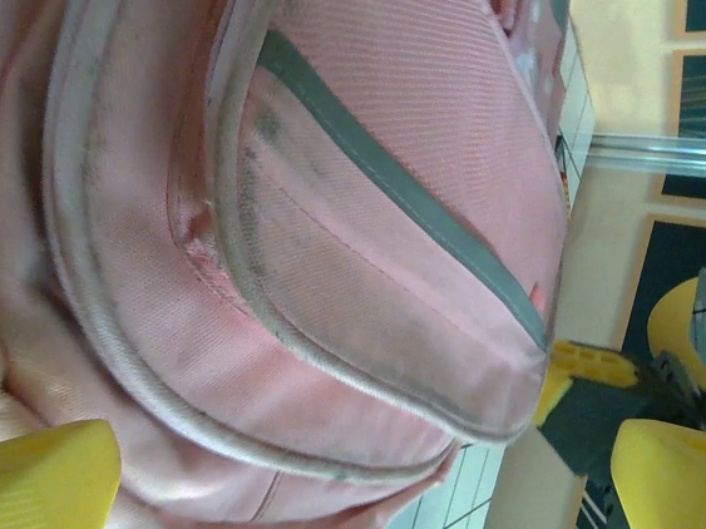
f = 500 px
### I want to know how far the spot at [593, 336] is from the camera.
29.8 in

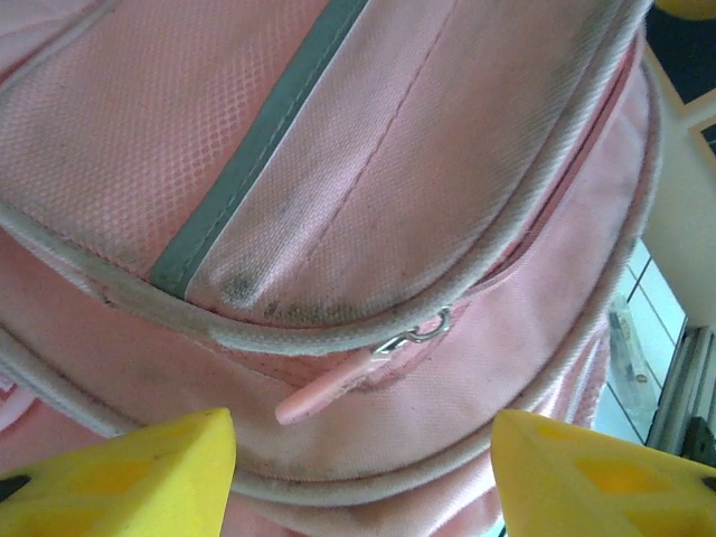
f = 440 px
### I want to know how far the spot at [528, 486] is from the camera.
3.0 in

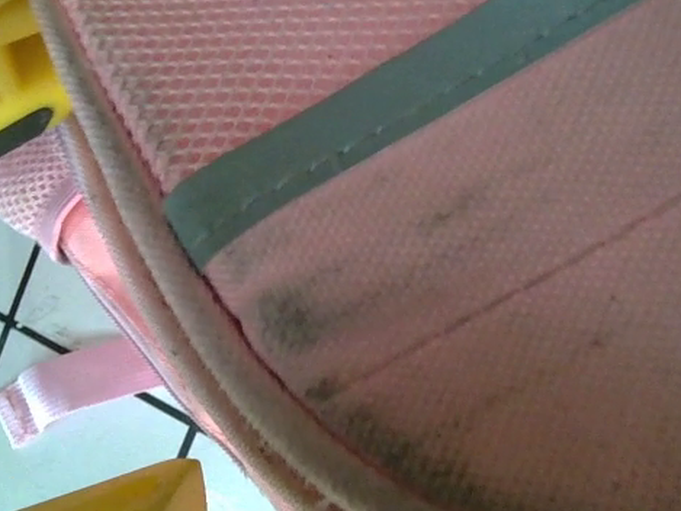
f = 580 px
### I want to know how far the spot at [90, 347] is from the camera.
9.2 in

